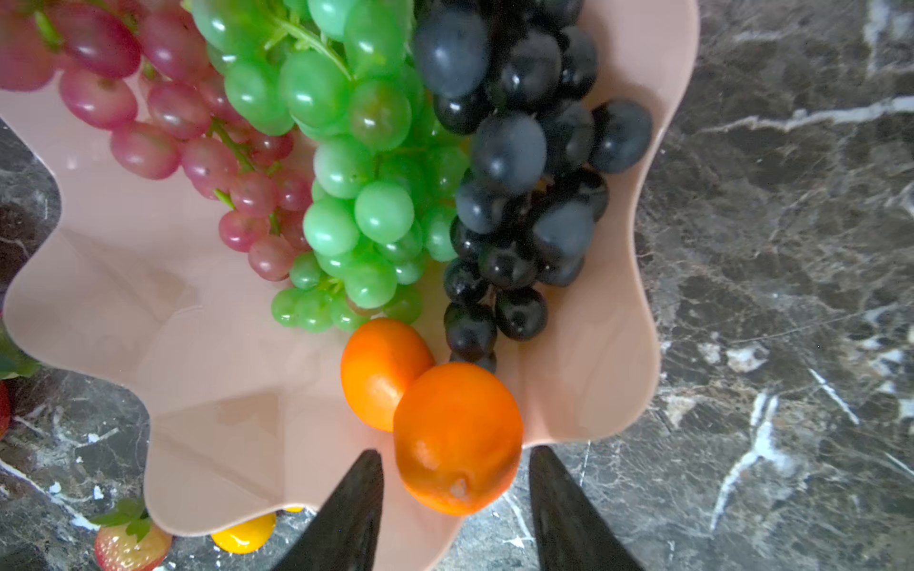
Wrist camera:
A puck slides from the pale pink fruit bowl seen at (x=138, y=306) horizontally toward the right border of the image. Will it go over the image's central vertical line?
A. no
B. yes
B. yes
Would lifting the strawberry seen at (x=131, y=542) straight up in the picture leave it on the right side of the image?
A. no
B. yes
A. no
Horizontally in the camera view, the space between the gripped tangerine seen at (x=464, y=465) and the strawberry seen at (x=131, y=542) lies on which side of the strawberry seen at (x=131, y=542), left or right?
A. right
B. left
A. right
